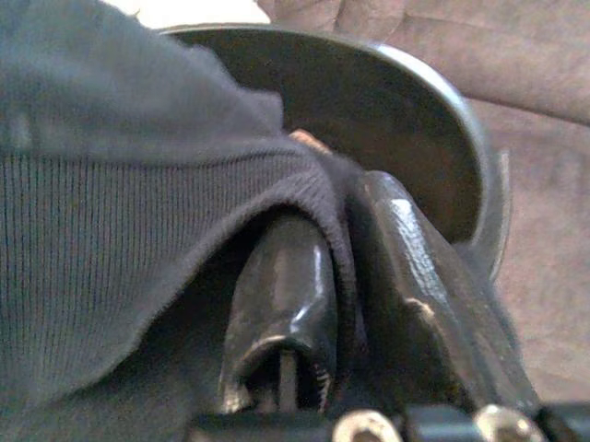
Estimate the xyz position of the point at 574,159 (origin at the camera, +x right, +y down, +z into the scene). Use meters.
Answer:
(0.467, -0.096, 0.624)

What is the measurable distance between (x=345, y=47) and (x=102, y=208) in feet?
0.807

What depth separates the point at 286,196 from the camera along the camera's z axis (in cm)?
7.9

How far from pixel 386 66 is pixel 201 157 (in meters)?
0.216

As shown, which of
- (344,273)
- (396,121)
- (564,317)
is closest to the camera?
(344,273)

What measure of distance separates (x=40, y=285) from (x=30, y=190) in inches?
0.82

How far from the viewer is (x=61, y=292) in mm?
83

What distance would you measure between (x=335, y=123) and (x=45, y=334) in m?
0.279

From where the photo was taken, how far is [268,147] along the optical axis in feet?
0.305

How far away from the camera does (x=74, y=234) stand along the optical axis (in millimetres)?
83

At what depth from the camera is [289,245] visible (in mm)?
65

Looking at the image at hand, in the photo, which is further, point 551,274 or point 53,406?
point 551,274

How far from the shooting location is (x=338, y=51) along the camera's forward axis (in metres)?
0.285

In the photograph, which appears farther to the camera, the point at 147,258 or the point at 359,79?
the point at 359,79

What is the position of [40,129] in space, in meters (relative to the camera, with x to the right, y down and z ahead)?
(-0.056, -0.019, 0.082)

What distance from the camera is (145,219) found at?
3.39 inches

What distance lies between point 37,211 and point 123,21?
0.190ft

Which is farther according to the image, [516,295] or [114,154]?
[516,295]

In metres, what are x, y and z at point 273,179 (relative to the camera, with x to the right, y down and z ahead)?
(-0.005, -0.009, 0.087)

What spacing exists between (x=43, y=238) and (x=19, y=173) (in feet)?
0.048

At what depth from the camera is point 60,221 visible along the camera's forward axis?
0.082 meters

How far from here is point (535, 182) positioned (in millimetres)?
580

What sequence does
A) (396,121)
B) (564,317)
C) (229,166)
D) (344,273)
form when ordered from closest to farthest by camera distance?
(344,273)
(229,166)
(396,121)
(564,317)
